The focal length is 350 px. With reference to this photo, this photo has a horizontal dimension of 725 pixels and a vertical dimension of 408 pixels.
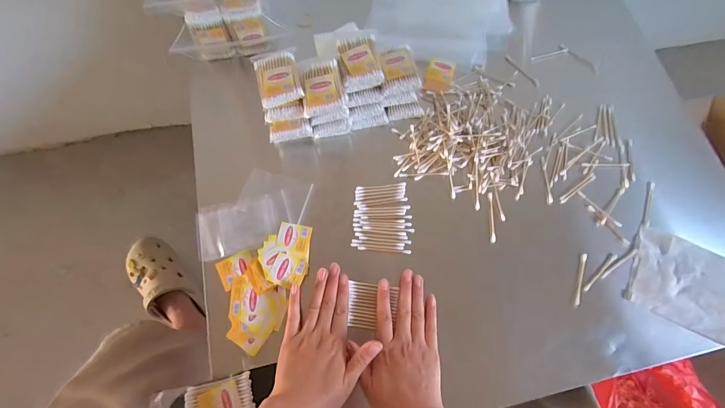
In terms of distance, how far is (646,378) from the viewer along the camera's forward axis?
807mm

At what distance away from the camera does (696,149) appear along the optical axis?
0.558m

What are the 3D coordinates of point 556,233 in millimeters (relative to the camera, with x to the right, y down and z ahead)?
(272, 41, 498)

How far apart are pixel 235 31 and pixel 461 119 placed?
14.53 inches

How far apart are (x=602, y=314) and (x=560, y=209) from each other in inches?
5.78

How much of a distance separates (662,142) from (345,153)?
1.776 feet

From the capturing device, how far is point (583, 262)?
1.580 ft

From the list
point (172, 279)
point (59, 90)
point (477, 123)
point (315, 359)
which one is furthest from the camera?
point (59, 90)

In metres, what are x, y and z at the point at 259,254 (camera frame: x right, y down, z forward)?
(-0.134, 0.066, 0.463)

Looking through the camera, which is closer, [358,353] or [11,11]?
[358,353]

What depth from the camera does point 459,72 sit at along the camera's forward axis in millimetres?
580

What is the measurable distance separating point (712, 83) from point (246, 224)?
1633mm

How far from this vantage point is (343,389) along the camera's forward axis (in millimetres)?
388

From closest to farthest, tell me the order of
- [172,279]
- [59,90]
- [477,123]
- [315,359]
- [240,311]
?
1. [315,359]
2. [240,311]
3. [477,123]
4. [172,279]
5. [59,90]

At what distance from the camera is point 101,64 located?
1006 millimetres

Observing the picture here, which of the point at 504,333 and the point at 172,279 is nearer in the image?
the point at 504,333

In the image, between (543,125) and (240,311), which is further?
(543,125)

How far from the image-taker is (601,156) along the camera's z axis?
1.756ft

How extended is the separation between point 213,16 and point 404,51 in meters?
0.278

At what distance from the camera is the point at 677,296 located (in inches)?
18.46

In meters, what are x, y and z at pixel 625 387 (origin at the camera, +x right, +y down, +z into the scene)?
(0.585, 0.408, 0.786)

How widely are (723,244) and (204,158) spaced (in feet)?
2.539

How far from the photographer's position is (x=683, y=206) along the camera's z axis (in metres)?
0.564
